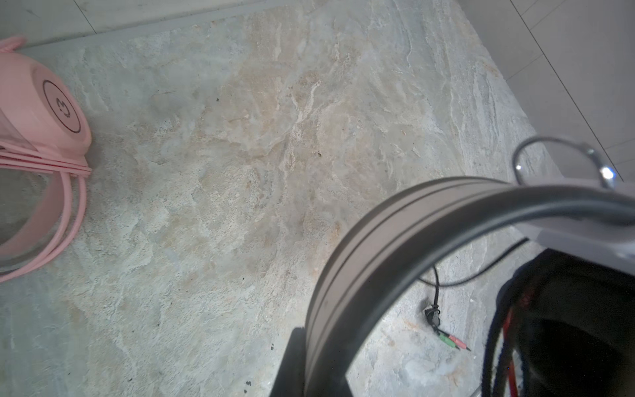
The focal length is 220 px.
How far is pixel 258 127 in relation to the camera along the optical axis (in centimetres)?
35.4

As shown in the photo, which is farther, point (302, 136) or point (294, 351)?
point (302, 136)

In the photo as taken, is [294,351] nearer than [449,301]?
Yes

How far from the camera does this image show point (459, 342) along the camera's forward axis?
0.364m

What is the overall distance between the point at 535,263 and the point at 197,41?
0.470 meters

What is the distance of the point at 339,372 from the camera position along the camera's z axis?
5.3 cm

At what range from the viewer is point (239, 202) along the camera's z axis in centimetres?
32.5

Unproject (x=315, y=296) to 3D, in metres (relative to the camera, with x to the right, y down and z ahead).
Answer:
(0.003, 0.029, 0.081)

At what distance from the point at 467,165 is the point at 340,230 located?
1.001 feet

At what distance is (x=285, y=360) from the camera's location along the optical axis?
0.069 m

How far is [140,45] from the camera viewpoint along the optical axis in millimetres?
335

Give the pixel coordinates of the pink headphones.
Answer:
[37, 113]

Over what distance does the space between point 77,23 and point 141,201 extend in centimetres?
27.0

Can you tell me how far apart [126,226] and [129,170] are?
0.071 meters

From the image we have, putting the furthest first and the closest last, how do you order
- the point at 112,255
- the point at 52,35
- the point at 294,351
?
the point at 52,35
the point at 112,255
the point at 294,351

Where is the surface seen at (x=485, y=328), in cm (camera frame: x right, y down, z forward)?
(30.8, 19.0, 38.2)

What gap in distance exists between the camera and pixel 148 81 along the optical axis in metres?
0.328

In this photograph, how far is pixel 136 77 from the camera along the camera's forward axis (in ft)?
1.065
